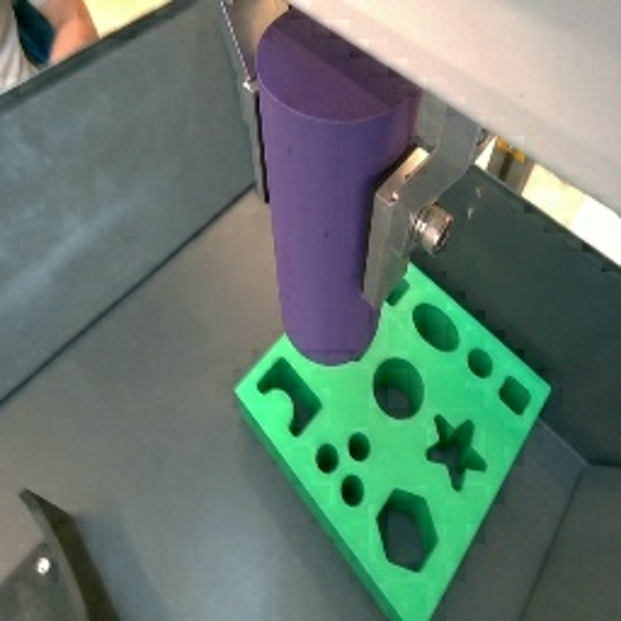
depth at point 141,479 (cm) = 39.4
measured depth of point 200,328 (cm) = 47.5
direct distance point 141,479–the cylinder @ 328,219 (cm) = 35.8
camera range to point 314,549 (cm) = 36.4
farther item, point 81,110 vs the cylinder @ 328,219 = point 81,110
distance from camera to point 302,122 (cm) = 10.6
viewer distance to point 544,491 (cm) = 38.5
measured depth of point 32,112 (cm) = 39.4
